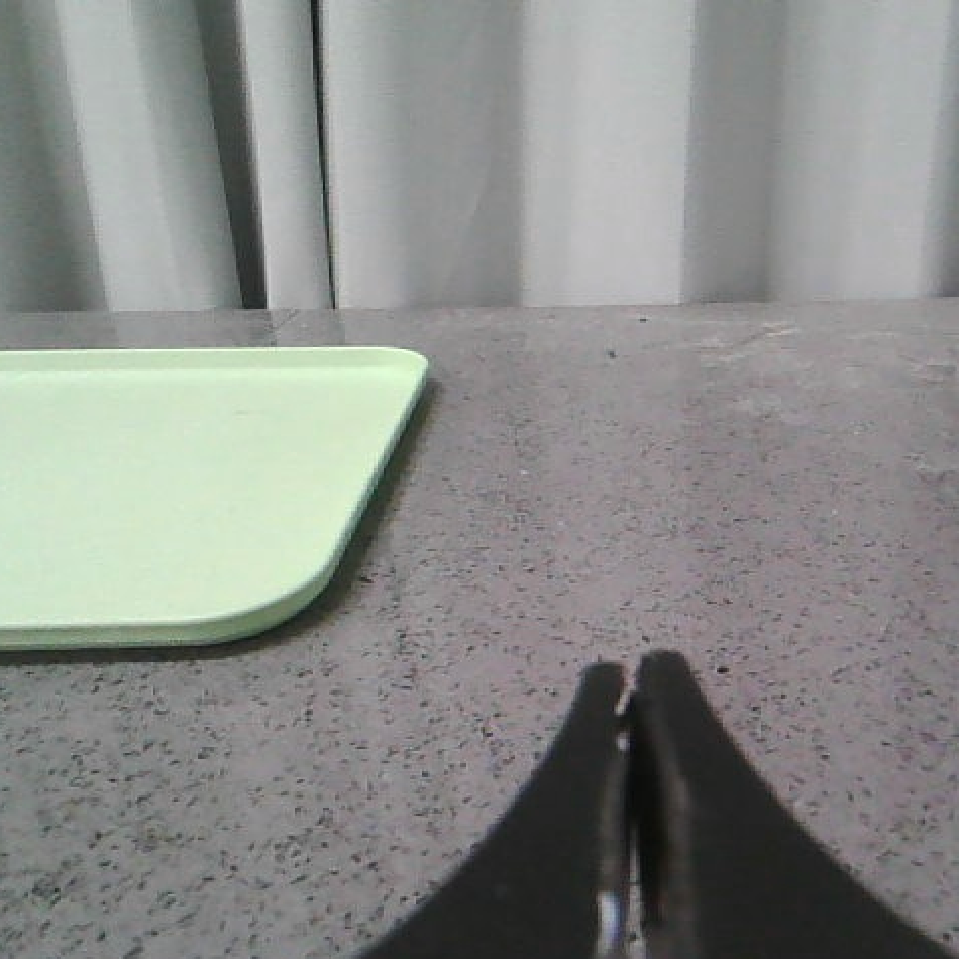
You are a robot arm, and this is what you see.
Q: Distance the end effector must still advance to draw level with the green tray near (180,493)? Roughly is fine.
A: Approximately 10 inches.
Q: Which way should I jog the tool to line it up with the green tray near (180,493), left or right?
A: Left.
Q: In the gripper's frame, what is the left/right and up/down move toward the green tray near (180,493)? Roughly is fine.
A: 7 inches left and 3 inches down.
